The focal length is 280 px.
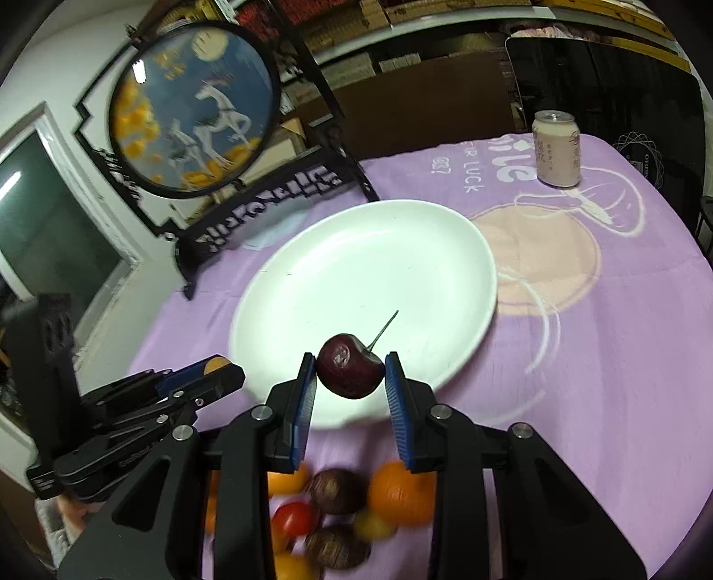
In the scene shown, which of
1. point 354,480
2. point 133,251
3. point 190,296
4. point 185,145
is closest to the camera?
point 354,480

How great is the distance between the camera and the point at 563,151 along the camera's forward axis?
0.219 m

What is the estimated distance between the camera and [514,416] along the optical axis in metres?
0.145

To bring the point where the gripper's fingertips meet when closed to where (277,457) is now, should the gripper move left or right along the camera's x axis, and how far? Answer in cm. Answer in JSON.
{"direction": "left", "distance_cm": 2.1}

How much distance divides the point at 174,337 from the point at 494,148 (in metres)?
0.626

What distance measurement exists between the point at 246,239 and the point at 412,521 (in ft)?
1.669

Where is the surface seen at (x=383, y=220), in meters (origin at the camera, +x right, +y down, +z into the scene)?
(0.035, -0.083, 0.315)

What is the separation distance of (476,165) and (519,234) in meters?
0.179

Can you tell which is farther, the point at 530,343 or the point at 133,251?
the point at 133,251

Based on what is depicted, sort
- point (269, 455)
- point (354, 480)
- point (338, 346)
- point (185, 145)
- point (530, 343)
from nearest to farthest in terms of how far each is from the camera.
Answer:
point (269, 455) → point (338, 346) → point (354, 480) → point (530, 343) → point (185, 145)

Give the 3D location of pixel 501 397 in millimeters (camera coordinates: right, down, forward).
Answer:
(101, 73, 158)

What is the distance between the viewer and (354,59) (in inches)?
30.56

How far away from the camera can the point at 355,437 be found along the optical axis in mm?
182

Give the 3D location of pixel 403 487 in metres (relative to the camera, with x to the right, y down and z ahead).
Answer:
(0.027, 0.107, 0.120)

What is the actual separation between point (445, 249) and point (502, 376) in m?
0.135

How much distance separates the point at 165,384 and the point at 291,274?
206 mm

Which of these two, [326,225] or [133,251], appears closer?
[326,225]

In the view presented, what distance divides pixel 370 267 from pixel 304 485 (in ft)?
0.716

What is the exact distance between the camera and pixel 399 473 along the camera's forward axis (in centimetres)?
12.7

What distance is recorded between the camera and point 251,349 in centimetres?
25.7

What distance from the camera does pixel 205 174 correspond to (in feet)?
1.241

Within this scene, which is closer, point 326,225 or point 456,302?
point 456,302

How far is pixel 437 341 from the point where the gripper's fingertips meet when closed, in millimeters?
96

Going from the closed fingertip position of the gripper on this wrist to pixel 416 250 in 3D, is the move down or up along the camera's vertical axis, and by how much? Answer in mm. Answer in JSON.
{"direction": "up", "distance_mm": 78}

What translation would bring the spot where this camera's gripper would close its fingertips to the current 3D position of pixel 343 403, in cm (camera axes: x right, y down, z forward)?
(-0.8, 4.5, 5.9)

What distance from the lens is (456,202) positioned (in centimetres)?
31.8

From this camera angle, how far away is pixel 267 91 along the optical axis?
1.026 feet
